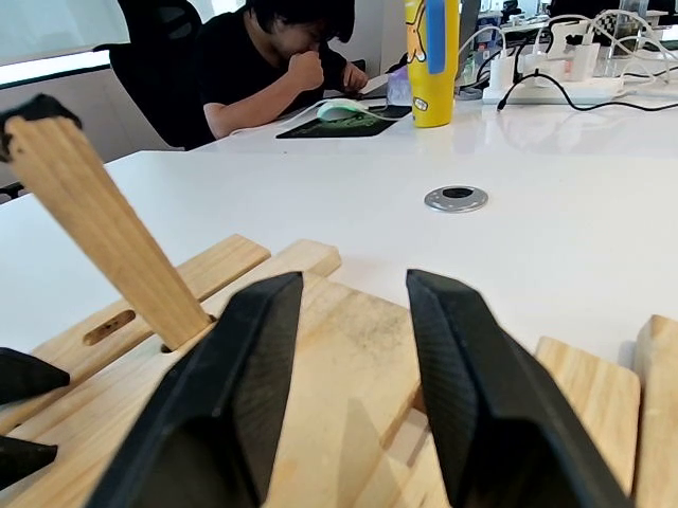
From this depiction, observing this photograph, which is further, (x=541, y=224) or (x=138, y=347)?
(x=541, y=224)

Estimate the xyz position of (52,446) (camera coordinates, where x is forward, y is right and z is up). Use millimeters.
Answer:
(131, -120, -73)

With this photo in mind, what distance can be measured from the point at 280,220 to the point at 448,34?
1.318 feet

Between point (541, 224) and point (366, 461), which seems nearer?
point (366, 461)

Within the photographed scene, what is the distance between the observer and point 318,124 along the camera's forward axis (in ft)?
2.488

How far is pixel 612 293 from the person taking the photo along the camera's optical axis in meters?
0.181

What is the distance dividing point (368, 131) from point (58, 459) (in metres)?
0.611

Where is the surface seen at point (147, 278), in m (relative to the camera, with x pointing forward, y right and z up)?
(0.155, -0.094, -0.004)

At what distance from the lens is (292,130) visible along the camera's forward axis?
2.400ft

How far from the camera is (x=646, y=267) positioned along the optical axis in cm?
19.3

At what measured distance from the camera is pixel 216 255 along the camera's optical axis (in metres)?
0.253

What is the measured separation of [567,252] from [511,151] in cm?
23.1

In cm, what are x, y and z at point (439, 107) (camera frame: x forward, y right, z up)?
(54.7, 16.3, 27.6)

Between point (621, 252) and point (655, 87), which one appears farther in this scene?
point (655, 87)

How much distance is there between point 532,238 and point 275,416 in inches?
9.09

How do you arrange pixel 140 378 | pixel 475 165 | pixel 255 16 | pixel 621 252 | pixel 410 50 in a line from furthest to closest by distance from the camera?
pixel 255 16 → pixel 410 50 → pixel 475 165 → pixel 621 252 → pixel 140 378

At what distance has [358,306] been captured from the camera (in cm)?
17.0

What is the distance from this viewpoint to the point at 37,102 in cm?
11.5

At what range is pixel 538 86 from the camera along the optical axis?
1.876 ft

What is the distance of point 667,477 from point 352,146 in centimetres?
52.9

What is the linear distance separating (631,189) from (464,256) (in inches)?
6.80

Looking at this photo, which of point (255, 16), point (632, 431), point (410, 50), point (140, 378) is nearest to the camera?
point (632, 431)

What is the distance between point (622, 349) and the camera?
0.497 feet
